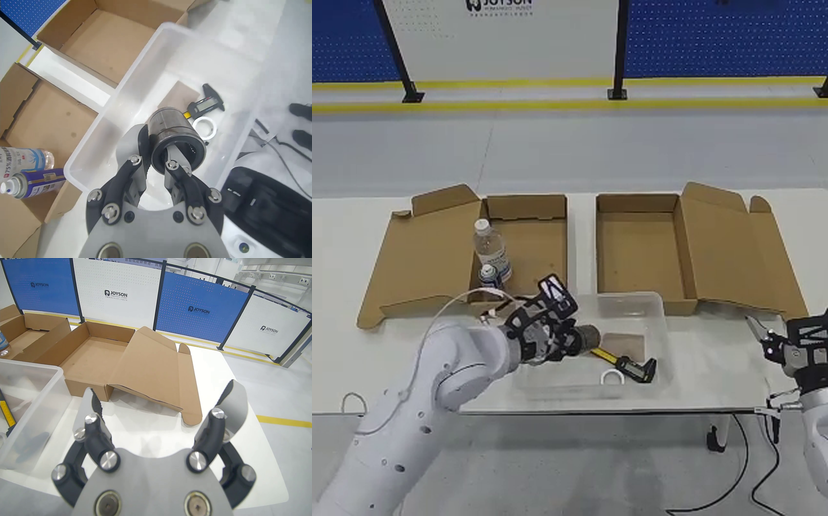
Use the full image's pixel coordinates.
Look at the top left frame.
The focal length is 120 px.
### The yellow scale located at (205, 103) nearer to the lens than the surface at (244, 202)?
yep

### Distance of the dark metal cylindrical sleeve located at (170, 126) from the lens? No need to be exact.
120 millimetres

### Give the depth of the surface at (264, 106) relative to the camera. No need to be exact.
928 millimetres

### For the surface at (169, 135) and the surface at (257, 55), whose distance to the camera is larger?
the surface at (257, 55)

### How far would I have to move to get from the yellow scale located at (205, 103) to the dark metal cylindrical sleeve located at (170, 126) in a straight line? No need to be exact.
164 millimetres

### The surface at (65, 91) — depth? No need to be exact.
299 millimetres

